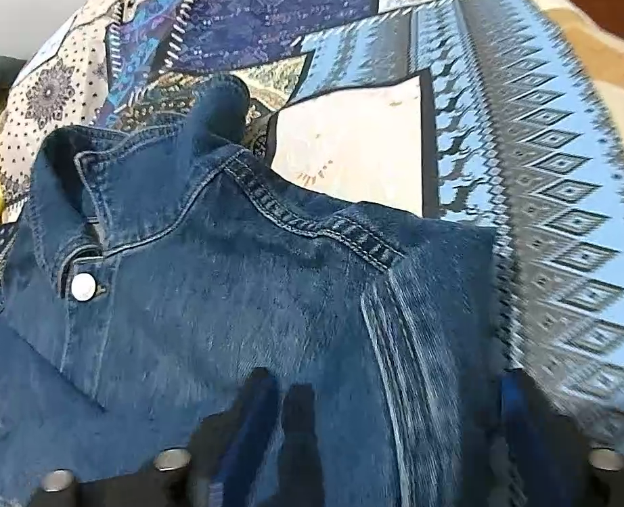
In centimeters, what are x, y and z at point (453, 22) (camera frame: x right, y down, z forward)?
(8.9, -15.9, 24.0)

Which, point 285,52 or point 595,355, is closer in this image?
point 595,355

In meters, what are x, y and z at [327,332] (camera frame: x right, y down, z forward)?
(0.005, 0.028, 0.145)

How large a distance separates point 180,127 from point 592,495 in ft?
0.837

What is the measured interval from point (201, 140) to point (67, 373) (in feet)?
0.504

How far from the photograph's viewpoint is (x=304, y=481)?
11.1 centimetres

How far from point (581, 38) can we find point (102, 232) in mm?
302

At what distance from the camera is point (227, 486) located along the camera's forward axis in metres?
0.070

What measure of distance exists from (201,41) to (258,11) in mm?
64

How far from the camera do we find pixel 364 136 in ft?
0.672

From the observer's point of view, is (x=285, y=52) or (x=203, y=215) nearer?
(x=203, y=215)

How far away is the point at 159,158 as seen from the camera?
0.762 ft

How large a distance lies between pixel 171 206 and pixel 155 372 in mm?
86

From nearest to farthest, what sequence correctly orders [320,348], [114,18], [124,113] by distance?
[320,348]
[124,113]
[114,18]

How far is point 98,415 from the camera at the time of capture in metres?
0.184

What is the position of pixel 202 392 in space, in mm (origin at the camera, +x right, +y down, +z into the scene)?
(-47, 56, 162)

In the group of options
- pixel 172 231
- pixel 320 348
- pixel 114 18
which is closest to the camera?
pixel 320 348

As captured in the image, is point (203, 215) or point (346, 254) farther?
point (203, 215)

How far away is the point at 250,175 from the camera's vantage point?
0.201 meters

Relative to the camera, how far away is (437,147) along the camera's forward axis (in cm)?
17.8

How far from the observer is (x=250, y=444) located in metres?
0.085

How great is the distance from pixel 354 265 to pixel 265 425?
0.252 ft

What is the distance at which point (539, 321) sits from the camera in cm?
11.7
